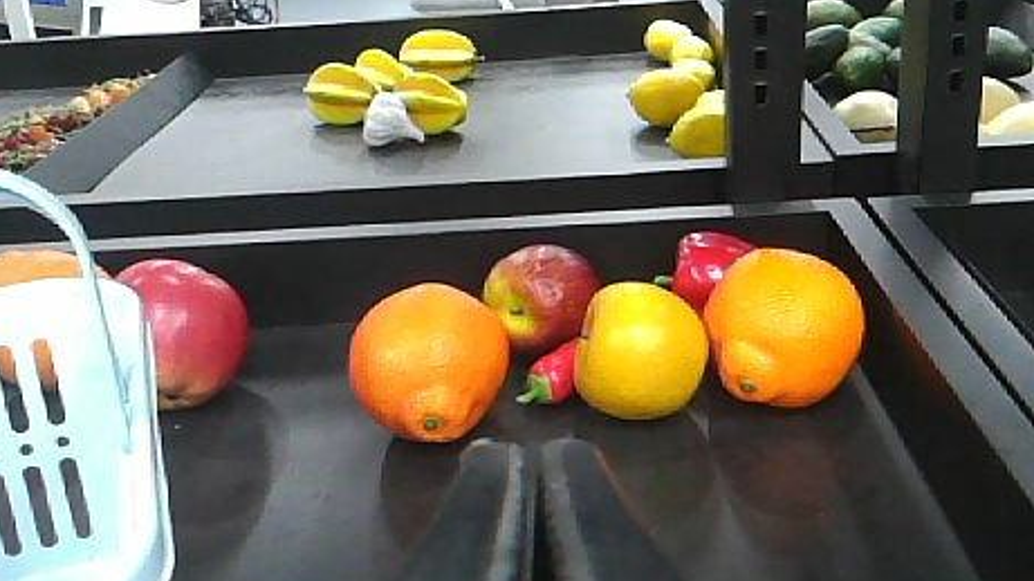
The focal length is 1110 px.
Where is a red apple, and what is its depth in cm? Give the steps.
Pixel: (198, 315)
Edges: (170, 259), (214, 396)
Span in pixels = √((214 − 170)² + (396 − 259)²) = 144 px
True span ≈ 9.2 cm
Depth = focal length × true span / span in pixels = 1110 × 9.2 / 144 = 70.9 cm
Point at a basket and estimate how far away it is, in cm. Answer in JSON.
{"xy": [12, 496], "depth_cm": 54.9}
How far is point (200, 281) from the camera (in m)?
0.711
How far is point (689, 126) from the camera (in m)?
1.080
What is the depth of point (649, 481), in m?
0.619
